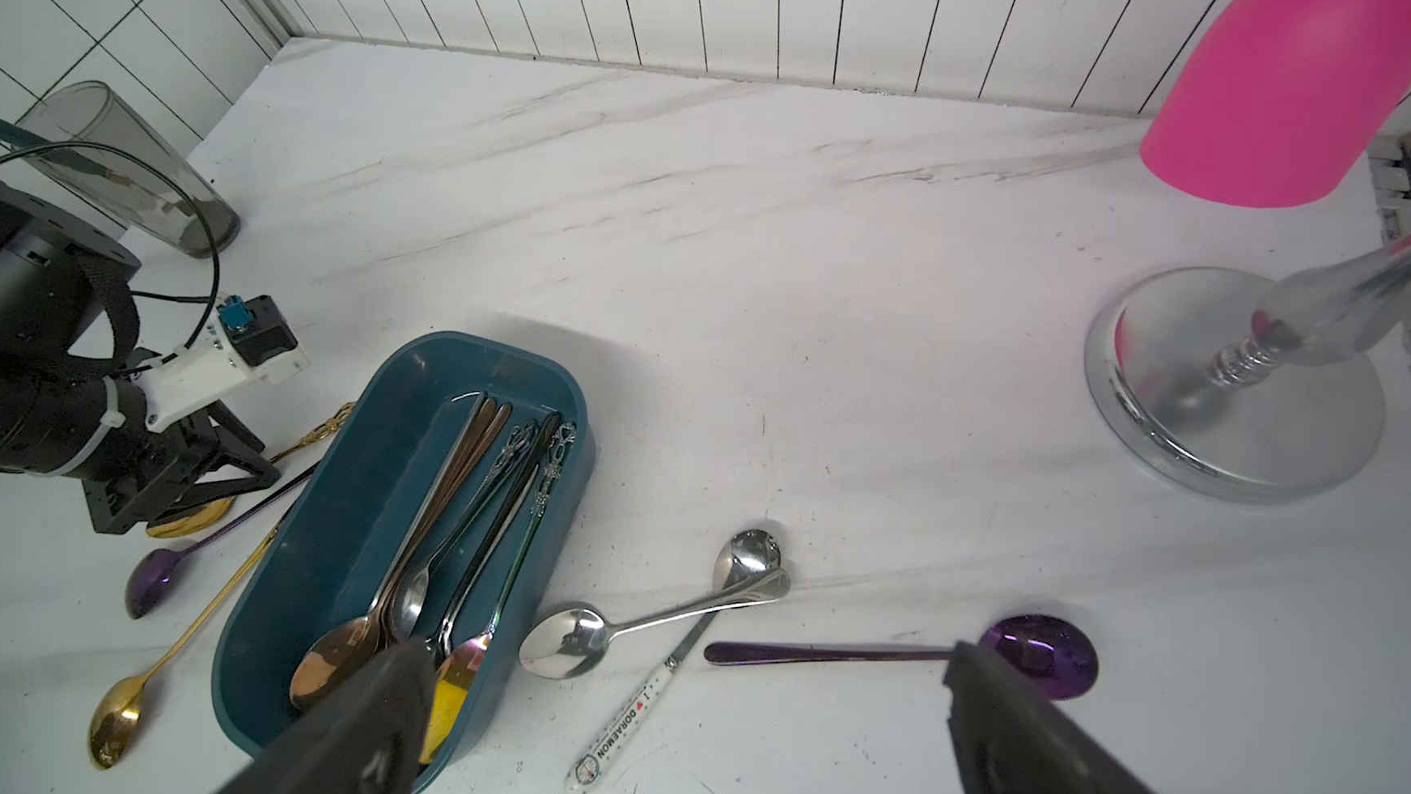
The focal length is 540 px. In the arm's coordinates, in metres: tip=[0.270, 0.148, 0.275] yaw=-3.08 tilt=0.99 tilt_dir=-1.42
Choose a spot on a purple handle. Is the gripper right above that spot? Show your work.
Purple handle: at (726, 654)
Going straight down, the gripper lands at: (744, 693)
Offset right in the image ~ -0.010 m
Offset up in the image ~ 0.020 m
Image right, in the arm's axes = (cos(yaw), sin(yaw)) = (cos(-3.08), sin(-3.08)) = (-0.998, -0.062)
Image up, in the arm's axes = (-sin(yaw), cos(yaw)) = (0.062, -0.998)
Move = offset right * image right + offset up * image up = -0.010 * (-0.998, -0.062) + 0.020 * (0.062, -0.998) = (0.011, -0.019) m
Goal = tip + move = (0.270, 0.148) + (0.011, -0.019) = (0.281, 0.129) m
Distance to move = sqrt(0.011**2 + (-0.019)**2) = 0.022 m
Lined up (within 0.02 m)? 0.022 >= 0.02, so no
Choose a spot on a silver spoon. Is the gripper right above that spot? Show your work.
Silver spoon: at (565, 647)
Going straight down, the gripper lands at: (744, 693)
Offset right in the image ~ -0.105 m
Offset up in the image ~ 0.022 m
Image right, in the arm's axes = (cos(yaw), sin(yaw)) = (cos(-3.08), sin(-3.08)) = (-0.998, -0.062)
Image up, in the arm's axes = (-sin(yaw), cos(yaw)) = (0.062, -0.998)
Move = offset right * image right + offset up * image up = -0.105 * (-0.998, -0.062) + 0.022 * (0.062, -0.998) = (0.106, -0.015) m
Goal = tip + move = (0.270, 0.148) + (0.106, -0.015) = (0.376, 0.133) m
Distance to move = sqrt(0.106**2 + (-0.015)**2) = 0.107 m
Lined up (within 0.02 m)? 0.107 >= 0.02, so no
